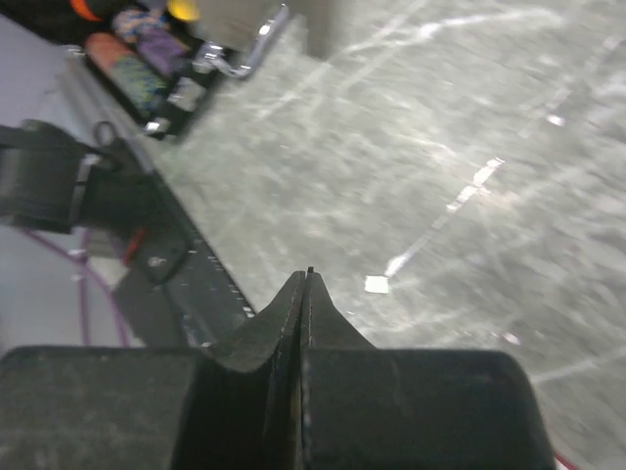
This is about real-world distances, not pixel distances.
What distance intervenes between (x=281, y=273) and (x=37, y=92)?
0.507 metres

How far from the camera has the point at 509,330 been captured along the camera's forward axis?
0.238 metres

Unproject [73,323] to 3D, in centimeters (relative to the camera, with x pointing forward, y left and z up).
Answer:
(44.0, 28.5, -10.4)

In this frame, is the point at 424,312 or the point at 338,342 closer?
the point at 338,342

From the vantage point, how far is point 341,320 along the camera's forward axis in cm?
9.5

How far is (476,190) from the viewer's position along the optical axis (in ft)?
0.859

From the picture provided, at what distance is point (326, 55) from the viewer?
34.1 centimetres

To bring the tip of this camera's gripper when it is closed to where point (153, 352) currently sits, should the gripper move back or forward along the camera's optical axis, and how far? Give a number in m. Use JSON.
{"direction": "back", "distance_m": 0.116}

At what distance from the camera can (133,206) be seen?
39.1 centimetres

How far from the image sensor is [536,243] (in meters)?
0.240

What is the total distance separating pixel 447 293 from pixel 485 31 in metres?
0.191

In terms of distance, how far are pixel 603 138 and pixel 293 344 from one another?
0.813ft

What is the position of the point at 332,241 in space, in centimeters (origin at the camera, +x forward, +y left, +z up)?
(30.7, -0.9, -0.7)

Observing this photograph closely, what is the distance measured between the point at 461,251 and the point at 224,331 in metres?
0.210

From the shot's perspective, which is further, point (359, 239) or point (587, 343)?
point (359, 239)

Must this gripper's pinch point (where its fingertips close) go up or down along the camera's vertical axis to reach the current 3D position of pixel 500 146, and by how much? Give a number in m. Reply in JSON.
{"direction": "up", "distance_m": 0.077}

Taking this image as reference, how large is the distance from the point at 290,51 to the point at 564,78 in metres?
0.232

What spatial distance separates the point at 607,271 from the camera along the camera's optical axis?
22.0 centimetres

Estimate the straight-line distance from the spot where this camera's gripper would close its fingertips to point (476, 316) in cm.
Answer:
15.0

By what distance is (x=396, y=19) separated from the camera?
0.314 metres

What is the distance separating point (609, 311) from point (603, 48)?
0.164m

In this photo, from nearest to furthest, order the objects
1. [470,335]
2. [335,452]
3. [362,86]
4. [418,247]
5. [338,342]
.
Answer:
1. [335,452]
2. [338,342]
3. [470,335]
4. [418,247]
5. [362,86]

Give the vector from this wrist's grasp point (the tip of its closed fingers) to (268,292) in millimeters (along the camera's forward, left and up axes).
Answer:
(179, 39, -32)

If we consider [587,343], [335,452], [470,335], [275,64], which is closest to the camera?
[335,452]

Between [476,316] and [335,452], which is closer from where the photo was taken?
[335,452]

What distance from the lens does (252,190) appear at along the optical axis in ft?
1.165

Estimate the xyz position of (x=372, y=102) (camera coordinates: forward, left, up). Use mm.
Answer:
(312, -42, 106)
